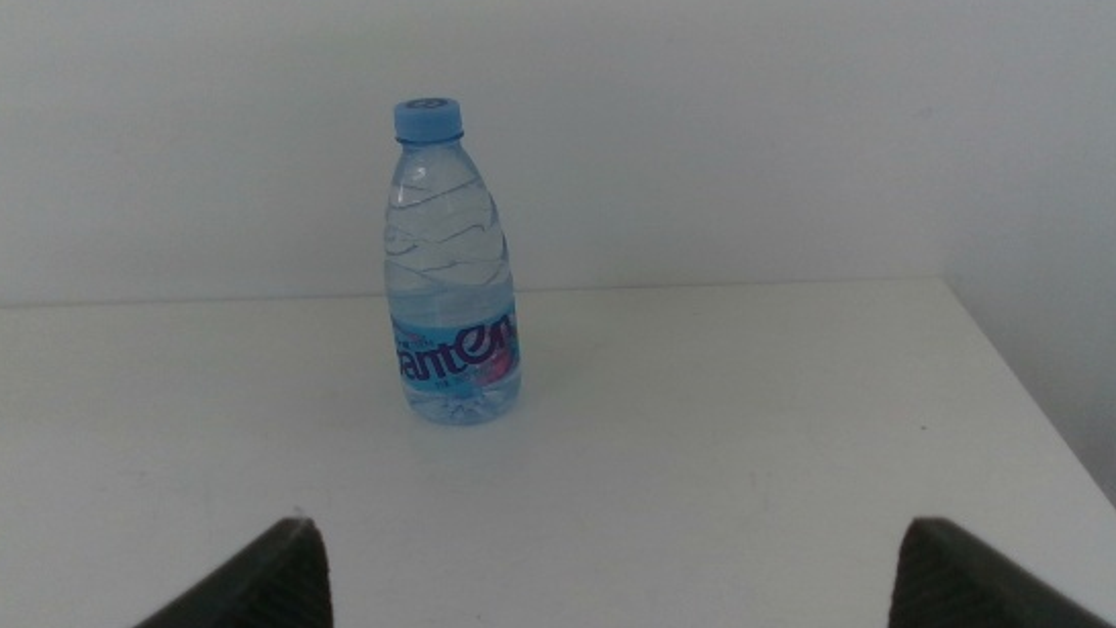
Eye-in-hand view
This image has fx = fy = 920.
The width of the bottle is 0.062 m.
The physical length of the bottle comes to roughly 0.168 m.
